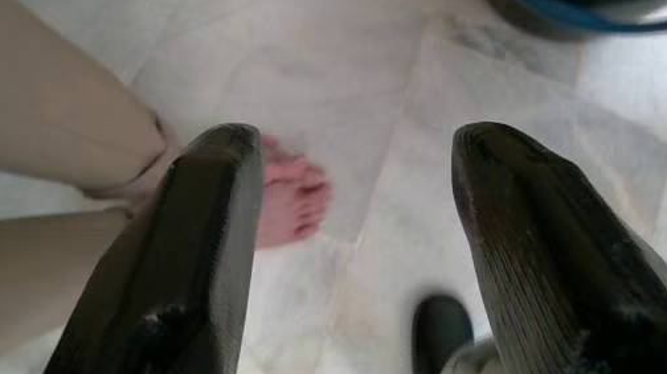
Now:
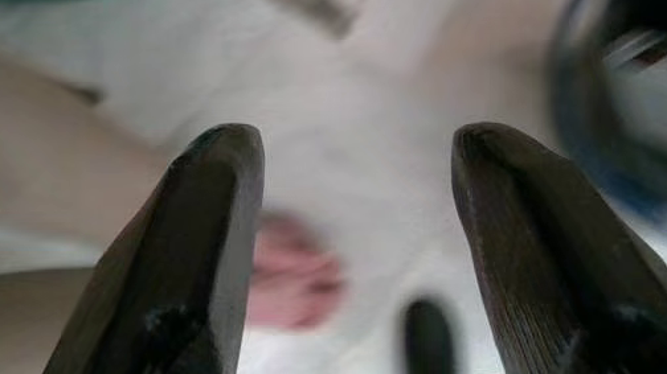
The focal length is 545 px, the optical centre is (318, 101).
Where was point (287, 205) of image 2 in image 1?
[257, 127]
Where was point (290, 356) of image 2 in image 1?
[295, 265]
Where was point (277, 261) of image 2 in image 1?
hidden
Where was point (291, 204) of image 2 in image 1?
[260, 125]
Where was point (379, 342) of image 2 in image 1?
[375, 227]
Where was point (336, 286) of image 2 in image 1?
[322, 186]
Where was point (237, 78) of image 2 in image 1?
[178, 24]
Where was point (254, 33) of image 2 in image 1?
out of view
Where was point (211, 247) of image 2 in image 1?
on the gripper
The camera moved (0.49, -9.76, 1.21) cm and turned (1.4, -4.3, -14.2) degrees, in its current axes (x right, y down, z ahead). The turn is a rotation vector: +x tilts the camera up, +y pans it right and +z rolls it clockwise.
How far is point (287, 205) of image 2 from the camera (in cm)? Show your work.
Match in image 1: (257, 127)
Lens distortion: small
With the camera's turn undone = (257, 127) rotated by (-1.4, 4.3, 14.2) degrees = (292, 129)
Parallax in y = 129 − 205 = -76 px
Pixels from centre = 129 − 101 = 28 px
Depth = (focal length × move down − pixels from centre × move ahead) ÷ parallax = (545 × (-9.76) − 28 × 1.21) ÷ (-76) = (-5319.2 − 33.88) ÷ (-76) = -5353.08 ÷ (-76) = 70.4 cm
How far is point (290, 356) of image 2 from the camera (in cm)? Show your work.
Match in image 1: (295, 265)
Lens distortion: small
With the camera's turn undone = (295, 265) rotated by (-1.4, 4.3, 14.2) degrees = (294, 273)
Parallax in y = 273 − 356 = -83 px
Pixels from centre = 273 − 101 = 172 px
Depth = (focal length × move down − pixels from centre × move ahead) ÷ parallax = (545 × (-9.76) − 172 × 1.21) ÷ (-83) = (-5319.2 − 208.12) ÷ (-83) = -5527.32 ÷ (-83) = 66.6 cm
